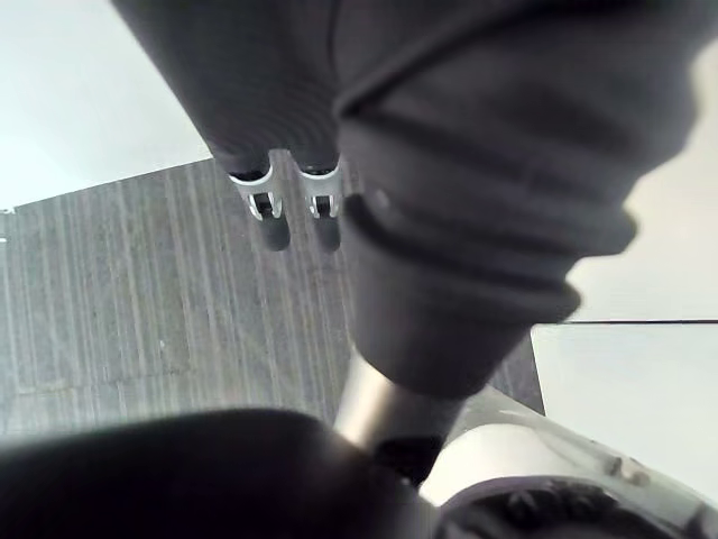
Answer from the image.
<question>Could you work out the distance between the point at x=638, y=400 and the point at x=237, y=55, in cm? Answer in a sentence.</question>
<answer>Between the point at x=638, y=400 and the point at x=237, y=55, the distance is 42.2 cm.</answer>
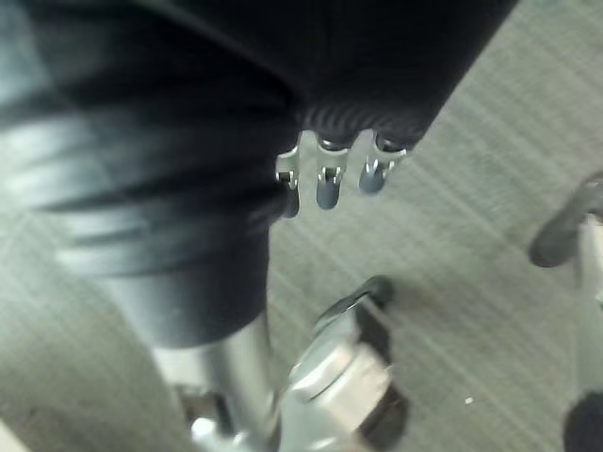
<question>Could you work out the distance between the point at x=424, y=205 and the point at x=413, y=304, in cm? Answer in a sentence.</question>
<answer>Between the point at x=424, y=205 and the point at x=413, y=304, the distance is 18.5 cm.</answer>
